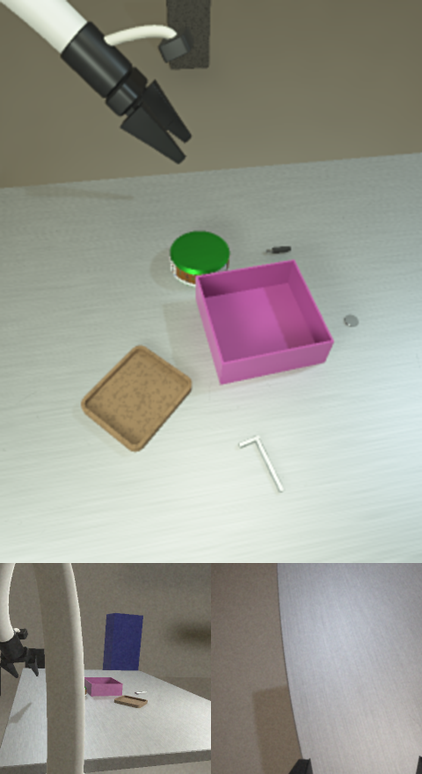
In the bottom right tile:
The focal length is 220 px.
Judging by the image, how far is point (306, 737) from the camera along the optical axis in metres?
0.205

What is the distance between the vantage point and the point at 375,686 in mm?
230

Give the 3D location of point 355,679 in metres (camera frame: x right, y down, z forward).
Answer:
(0.043, 0.012, 0.235)

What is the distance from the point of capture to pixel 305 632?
268 millimetres

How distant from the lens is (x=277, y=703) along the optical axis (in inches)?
42.49

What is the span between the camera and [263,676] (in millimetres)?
1154

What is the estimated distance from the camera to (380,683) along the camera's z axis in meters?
0.232

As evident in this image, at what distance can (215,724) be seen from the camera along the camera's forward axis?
40.37 inches

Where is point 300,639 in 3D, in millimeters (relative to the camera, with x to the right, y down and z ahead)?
(-20, -36, 263)

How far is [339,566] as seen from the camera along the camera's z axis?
34.1 centimetres

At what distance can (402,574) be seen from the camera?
33.6cm
